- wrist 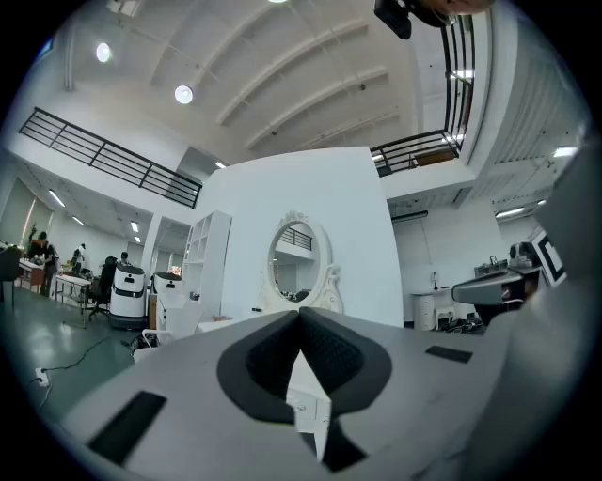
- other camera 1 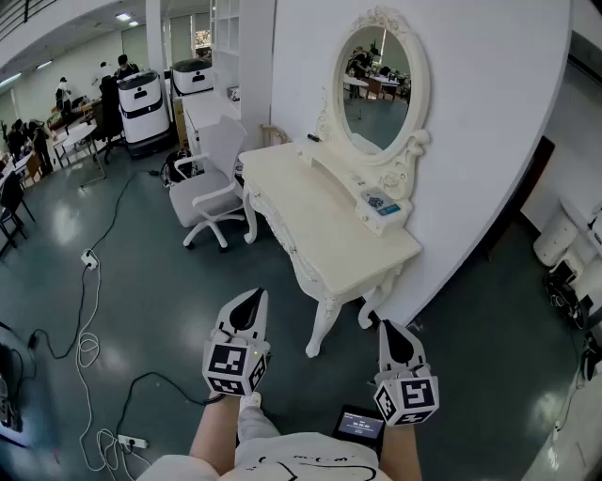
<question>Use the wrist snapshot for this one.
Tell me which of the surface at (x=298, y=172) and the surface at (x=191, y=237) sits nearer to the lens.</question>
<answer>the surface at (x=298, y=172)</answer>
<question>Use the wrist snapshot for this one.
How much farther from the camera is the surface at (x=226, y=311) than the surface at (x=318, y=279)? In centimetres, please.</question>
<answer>51 centimetres</answer>
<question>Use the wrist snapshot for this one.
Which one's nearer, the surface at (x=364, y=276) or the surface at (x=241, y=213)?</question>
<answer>the surface at (x=364, y=276)</answer>
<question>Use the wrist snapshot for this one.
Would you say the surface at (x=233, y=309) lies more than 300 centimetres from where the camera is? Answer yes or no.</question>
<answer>no</answer>
